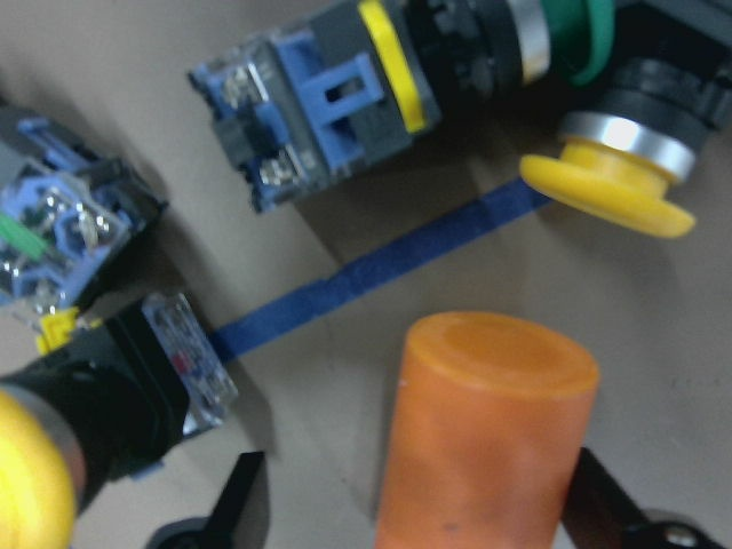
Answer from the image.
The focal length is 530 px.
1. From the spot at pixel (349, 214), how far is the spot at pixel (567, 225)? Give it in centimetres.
around 5.9 centimeters
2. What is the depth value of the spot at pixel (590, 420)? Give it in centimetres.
around 16.1 centimeters
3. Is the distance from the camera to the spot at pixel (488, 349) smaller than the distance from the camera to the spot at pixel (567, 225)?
yes
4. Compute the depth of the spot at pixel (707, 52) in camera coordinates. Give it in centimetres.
around 10.4 centimeters
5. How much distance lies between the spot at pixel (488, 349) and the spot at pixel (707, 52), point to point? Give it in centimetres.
around 7.5 centimeters
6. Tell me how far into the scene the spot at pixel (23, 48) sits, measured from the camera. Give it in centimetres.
around 12.8 centimeters
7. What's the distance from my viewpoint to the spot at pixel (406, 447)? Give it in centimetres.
around 12.8 centimeters
